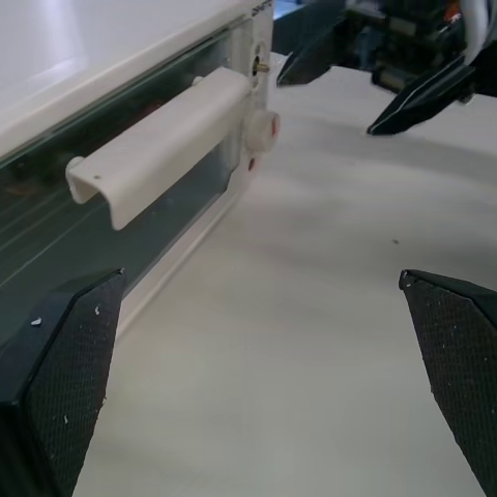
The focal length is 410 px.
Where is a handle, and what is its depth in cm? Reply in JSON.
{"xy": [136, 168], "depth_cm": 19.0}
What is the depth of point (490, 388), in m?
0.070
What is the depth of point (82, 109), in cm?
17.5
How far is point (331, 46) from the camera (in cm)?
29.6
